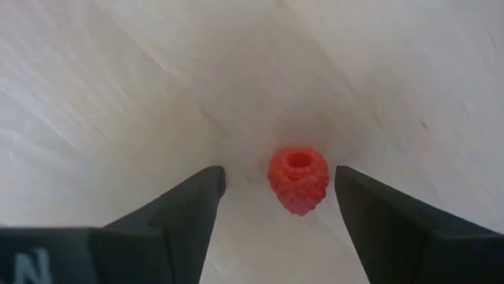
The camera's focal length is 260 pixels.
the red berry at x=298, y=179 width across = 0.8 in
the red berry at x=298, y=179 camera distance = 3.4 in
